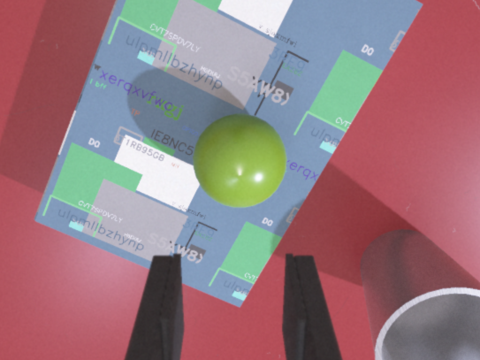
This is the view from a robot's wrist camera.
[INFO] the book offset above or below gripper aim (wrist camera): up: 0.03 m
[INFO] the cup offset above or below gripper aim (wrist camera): down: 0.11 m
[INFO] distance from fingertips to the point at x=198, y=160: 0.10 m
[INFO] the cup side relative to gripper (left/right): right
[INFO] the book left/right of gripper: left
